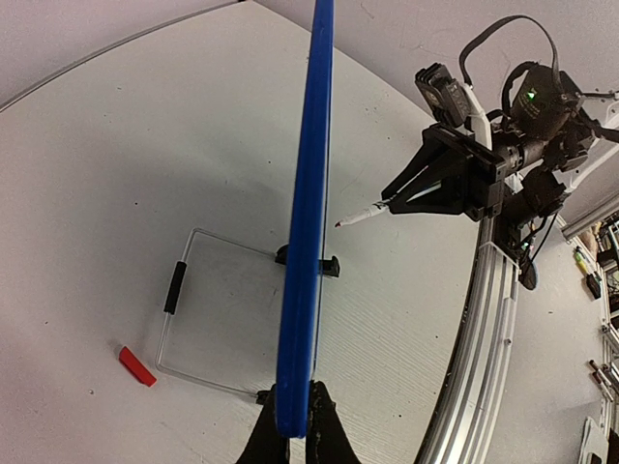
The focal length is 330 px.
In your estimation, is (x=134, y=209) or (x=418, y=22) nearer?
(x=134, y=209)

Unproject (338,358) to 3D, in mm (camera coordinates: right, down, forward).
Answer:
(41, 143, 338)

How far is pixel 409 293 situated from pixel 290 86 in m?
0.393

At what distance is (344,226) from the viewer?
1.410 ft

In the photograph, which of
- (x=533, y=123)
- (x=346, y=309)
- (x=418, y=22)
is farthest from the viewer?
(x=418, y=22)

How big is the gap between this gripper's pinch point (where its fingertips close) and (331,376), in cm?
25.6

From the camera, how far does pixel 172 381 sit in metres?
0.265

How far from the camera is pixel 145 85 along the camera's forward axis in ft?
1.401

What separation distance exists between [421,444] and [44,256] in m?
0.468

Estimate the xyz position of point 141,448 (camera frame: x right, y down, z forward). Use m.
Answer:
(-0.142, 0.197, 0.223)

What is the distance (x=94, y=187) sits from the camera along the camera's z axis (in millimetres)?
325

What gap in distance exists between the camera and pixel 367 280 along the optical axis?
0.401 m

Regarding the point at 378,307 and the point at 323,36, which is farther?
the point at 378,307

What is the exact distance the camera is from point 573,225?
68.0cm

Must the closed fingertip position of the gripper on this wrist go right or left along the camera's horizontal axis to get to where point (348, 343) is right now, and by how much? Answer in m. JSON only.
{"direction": "right", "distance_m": 0.053}

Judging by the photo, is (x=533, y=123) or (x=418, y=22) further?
(x=418, y=22)

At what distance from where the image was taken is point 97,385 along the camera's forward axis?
0.772 ft

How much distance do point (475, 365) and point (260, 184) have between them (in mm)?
383

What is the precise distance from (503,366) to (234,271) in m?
0.412

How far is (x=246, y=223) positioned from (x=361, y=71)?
493 millimetres

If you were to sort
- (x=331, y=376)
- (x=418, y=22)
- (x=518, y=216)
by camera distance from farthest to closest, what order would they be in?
1. (x=418, y=22)
2. (x=518, y=216)
3. (x=331, y=376)

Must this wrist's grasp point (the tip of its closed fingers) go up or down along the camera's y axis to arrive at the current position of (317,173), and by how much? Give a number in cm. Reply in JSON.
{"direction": "up", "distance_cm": 6.2}

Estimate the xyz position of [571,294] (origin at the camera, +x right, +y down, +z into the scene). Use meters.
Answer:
(0.638, 0.161, 0.586)

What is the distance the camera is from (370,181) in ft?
1.617

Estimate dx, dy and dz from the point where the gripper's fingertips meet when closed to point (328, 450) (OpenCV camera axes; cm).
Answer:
(0.5, -0.4, -3.5)

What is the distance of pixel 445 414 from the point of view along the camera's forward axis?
13.33 inches

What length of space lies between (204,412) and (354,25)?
2.552ft
